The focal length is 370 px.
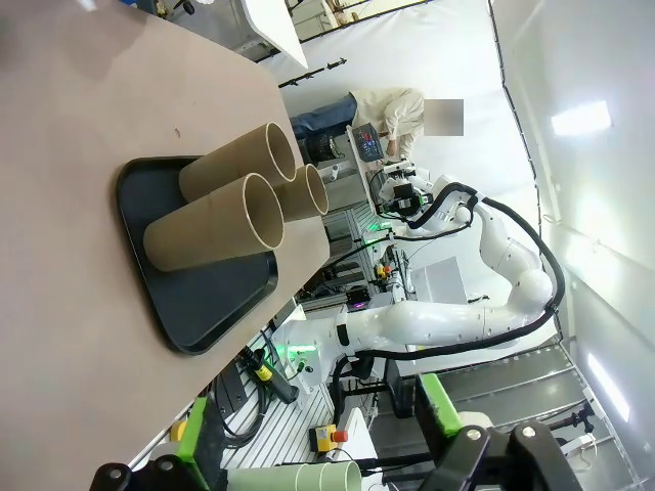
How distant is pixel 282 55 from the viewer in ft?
9.037

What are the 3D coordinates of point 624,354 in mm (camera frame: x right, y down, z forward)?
(2543, 858, 2287)

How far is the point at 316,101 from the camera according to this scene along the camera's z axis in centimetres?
297.9

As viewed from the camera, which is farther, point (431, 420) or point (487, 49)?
point (487, 49)

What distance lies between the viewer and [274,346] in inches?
36.56

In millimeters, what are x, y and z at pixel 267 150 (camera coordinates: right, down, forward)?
(-67, -126, 445)

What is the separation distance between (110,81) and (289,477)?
68.7 cm

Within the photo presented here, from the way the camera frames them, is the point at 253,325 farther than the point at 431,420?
Yes

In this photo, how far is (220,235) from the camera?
37.0cm

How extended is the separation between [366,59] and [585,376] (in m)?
3.708

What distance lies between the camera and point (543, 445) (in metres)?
0.076

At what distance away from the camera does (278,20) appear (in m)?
1.299

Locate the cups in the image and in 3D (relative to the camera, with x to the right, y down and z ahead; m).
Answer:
[211,229], at (-0.114, -0.023, 0.370)

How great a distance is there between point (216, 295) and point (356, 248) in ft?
6.329

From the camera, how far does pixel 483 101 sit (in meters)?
2.785

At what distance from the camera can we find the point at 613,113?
1.867 m

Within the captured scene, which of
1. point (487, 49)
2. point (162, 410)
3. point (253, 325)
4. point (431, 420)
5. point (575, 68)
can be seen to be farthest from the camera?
point (487, 49)

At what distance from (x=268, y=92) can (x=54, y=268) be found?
0.815m
